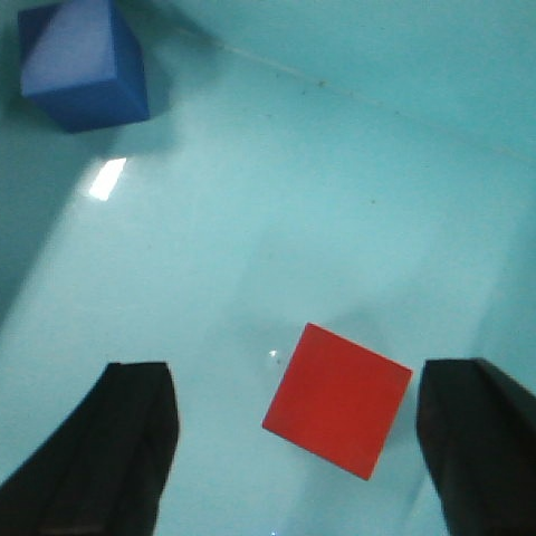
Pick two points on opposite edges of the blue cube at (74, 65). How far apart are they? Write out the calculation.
Physical span ~ 5.0 cm
Opposite edges: (20, 72), (143, 57)
Span in pixels = sqrt((143 - 20)**2 + (72 - 57)**2) = 124 px
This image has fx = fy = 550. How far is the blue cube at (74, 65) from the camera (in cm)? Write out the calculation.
Depth = focal length * physical span / span in pixels = 550 * 5.0 / 124 = 22.2 cm
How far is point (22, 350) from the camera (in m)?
0.219
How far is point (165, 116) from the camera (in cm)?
23.4
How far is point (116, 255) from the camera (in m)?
0.224
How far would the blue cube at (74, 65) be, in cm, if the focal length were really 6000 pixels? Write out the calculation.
Depth = focal length * physical span / span in pixels = 6000 * 5.0 / 124 = 241.9 cm
